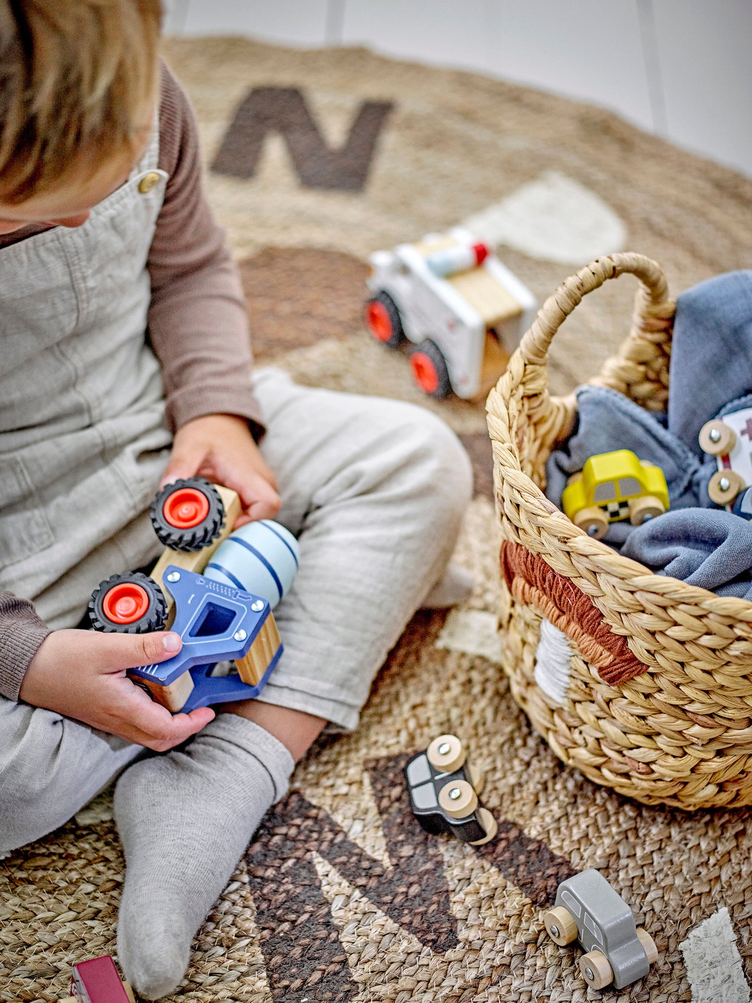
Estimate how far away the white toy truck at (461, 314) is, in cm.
92.1
